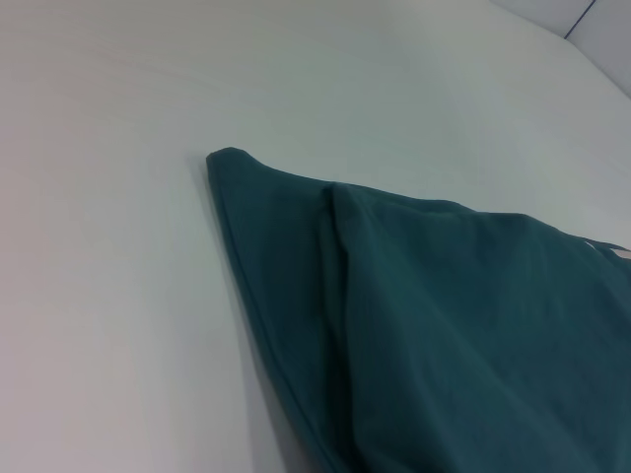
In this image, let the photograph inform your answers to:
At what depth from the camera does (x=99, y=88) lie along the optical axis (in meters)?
0.325

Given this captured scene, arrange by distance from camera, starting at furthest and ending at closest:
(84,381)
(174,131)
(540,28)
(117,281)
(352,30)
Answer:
(540,28), (352,30), (174,131), (117,281), (84,381)

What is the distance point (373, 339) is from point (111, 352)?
9.9 cm

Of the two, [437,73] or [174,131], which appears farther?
[437,73]

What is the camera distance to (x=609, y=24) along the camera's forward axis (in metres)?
1.100

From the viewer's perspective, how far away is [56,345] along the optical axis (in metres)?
0.205

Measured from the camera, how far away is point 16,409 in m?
0.184

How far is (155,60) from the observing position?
0.374 meters

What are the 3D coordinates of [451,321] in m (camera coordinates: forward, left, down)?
(0.289, -0.068, 0.039)

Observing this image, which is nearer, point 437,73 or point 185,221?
point 185,221

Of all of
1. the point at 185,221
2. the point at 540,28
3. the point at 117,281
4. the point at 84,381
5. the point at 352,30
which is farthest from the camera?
the point at 540,28

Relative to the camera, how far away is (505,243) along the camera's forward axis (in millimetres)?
347

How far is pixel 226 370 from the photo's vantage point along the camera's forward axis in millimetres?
231

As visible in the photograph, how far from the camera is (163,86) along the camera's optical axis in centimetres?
35.8

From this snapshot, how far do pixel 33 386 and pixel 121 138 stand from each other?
0.487 feet

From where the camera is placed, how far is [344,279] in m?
0.276

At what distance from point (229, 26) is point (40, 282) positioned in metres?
0.307

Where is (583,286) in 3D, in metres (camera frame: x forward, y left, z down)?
(0.363, -0.164, 0.028)

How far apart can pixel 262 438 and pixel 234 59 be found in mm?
292

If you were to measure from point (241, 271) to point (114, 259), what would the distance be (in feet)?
0.182

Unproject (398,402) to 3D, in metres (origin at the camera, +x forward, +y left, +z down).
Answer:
(0.220, -0.033, 0.059)

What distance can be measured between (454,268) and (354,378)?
111 mm
